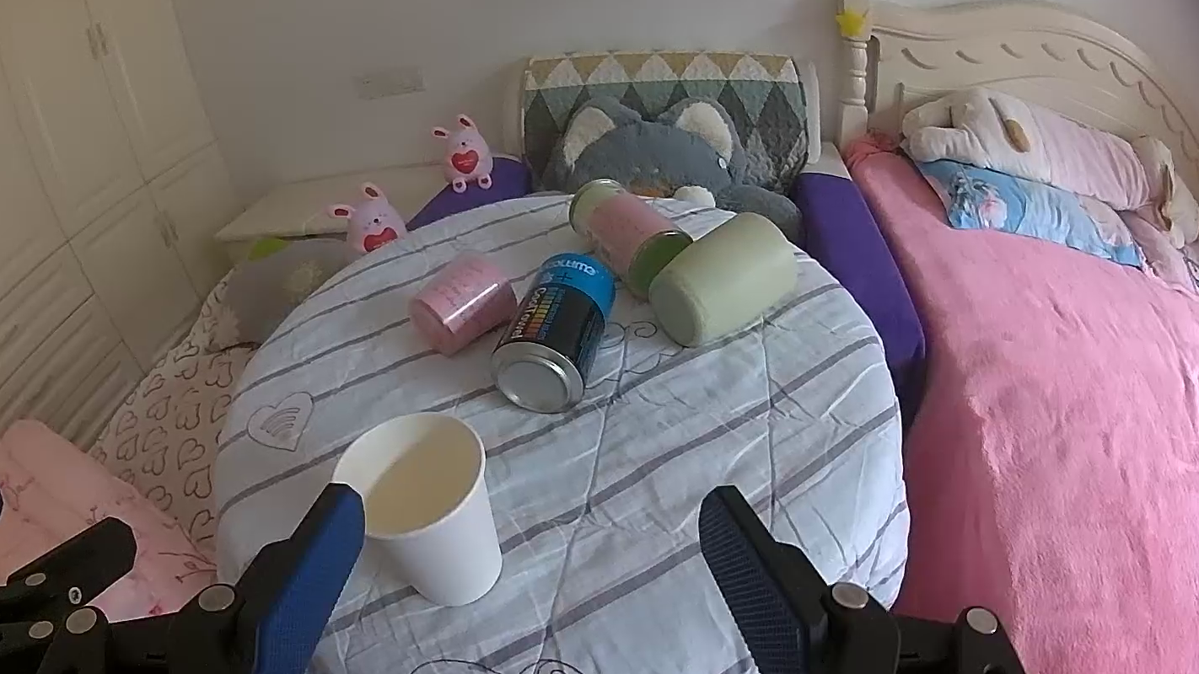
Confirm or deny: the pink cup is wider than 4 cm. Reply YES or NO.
YES

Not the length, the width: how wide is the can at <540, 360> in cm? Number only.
5.8

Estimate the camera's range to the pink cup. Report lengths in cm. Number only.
39.8

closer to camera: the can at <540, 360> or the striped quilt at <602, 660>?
striped quilt

